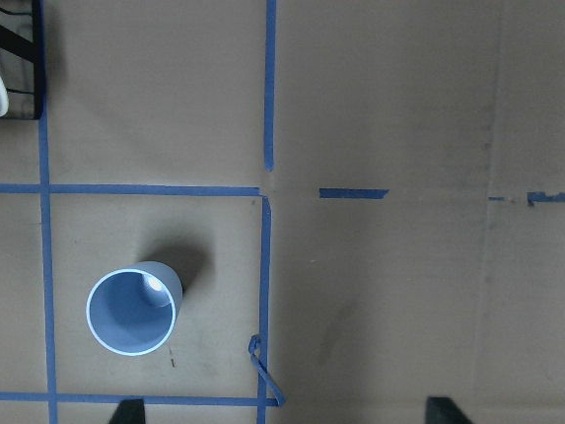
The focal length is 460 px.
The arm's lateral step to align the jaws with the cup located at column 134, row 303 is 14.1 centimeters to the left.
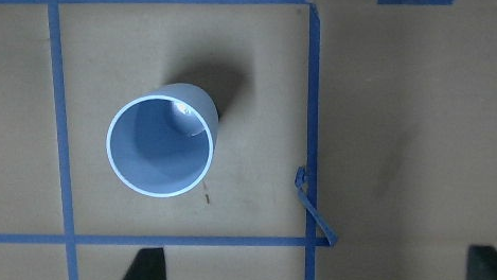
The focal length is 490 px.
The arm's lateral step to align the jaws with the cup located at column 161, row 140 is 12.1 centimeters to the left.
